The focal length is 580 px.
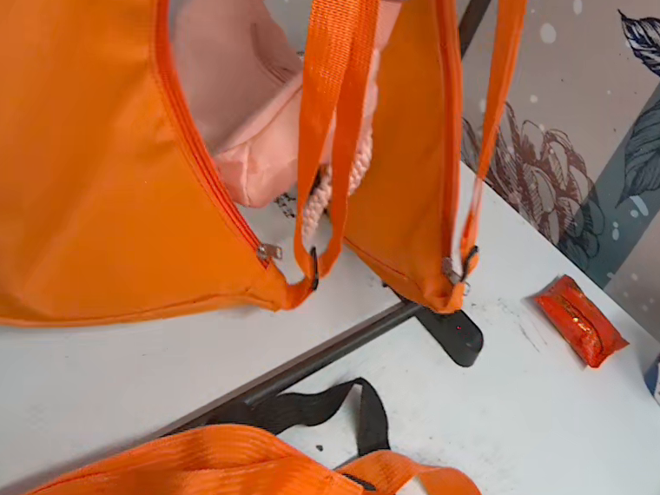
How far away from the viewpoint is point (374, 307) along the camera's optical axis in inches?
21.98

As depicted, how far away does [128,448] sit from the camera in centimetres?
42.1

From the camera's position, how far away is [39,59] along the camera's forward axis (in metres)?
0.29

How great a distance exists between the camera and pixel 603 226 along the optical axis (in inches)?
28.20

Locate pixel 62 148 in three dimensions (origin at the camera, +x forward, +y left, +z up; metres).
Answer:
(0.316, 0.123, 0.047)

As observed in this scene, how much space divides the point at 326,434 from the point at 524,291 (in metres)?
0.29

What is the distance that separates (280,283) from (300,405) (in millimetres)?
97

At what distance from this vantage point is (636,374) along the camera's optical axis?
597mm

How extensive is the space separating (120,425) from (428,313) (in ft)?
0.85

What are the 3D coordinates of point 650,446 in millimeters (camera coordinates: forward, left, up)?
(535, -314, -184)

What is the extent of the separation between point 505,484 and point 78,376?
319 mm

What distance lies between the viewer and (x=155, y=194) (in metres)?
0.34

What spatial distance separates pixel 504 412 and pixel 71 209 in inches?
14.62

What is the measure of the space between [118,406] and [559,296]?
423 mm

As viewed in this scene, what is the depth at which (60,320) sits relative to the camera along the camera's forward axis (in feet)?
1.26

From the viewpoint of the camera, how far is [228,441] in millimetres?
391

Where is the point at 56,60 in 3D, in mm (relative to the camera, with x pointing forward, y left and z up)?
(290, 117, 80)

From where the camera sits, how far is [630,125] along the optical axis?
637 millimetres

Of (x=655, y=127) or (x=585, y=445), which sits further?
(x=655, y=127)

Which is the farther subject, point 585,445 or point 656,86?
point 656,86
